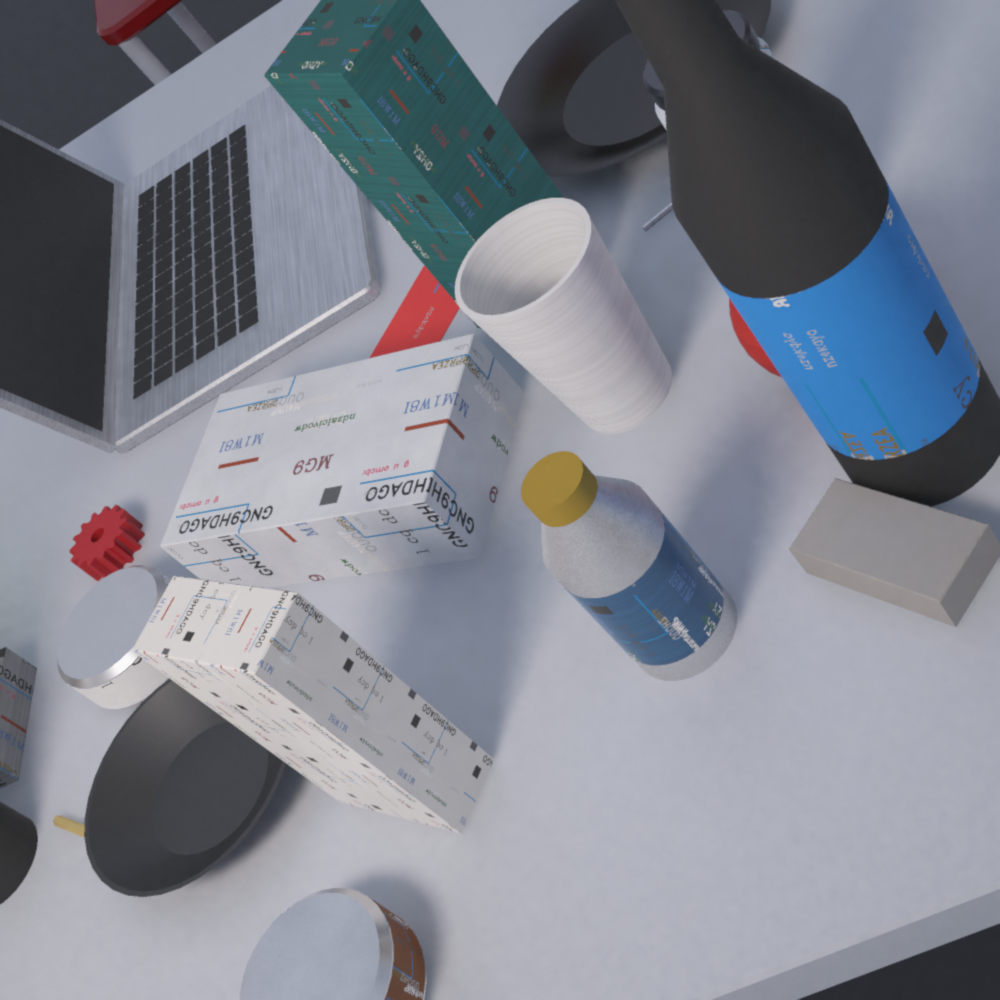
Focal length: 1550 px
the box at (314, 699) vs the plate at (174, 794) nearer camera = The box.
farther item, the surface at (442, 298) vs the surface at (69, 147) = The surface at (69, 147).
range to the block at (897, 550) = 664 mm.
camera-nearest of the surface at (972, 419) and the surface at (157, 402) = The surface at (972, 419).
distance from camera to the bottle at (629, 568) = 656 mm.
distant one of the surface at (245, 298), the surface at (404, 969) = The surface at (245, 298).
